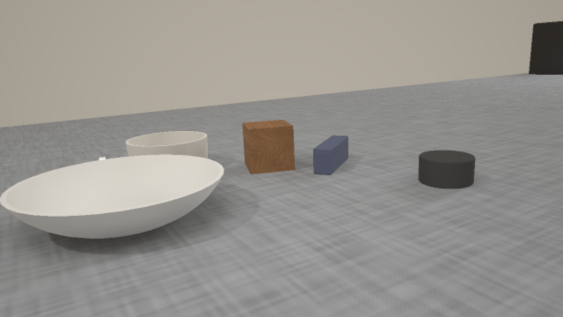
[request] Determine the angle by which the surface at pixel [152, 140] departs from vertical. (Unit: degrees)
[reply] 3
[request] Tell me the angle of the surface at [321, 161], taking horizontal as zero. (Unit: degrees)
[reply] 90
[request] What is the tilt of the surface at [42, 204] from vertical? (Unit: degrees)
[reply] 49
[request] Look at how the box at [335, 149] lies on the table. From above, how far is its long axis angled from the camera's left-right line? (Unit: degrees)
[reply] 68
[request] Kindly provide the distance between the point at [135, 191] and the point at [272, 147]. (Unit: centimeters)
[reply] 12.4
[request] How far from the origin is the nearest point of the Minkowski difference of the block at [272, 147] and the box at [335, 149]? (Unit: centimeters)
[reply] 2.1
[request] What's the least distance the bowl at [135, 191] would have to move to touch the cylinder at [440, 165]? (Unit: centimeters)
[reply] 15.6
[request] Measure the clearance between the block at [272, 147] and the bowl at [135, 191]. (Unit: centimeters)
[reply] 5.8
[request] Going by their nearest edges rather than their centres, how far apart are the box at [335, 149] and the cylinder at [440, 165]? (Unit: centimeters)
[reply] 7.2
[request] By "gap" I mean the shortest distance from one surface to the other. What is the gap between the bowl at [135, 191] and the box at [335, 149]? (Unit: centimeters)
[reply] 9.5
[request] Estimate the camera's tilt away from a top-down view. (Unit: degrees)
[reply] 76
